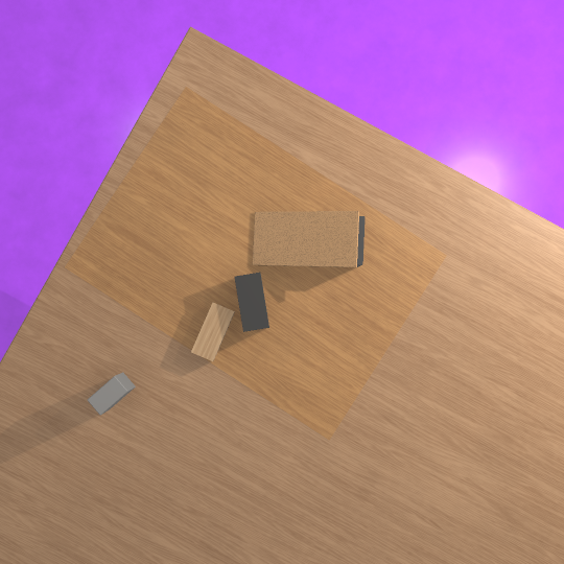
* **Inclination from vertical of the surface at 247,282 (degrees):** 90°
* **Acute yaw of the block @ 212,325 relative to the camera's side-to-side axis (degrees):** 67°
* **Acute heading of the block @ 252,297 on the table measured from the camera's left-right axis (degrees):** 81°
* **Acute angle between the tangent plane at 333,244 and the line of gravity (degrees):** 68°
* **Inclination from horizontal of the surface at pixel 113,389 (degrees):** 0°
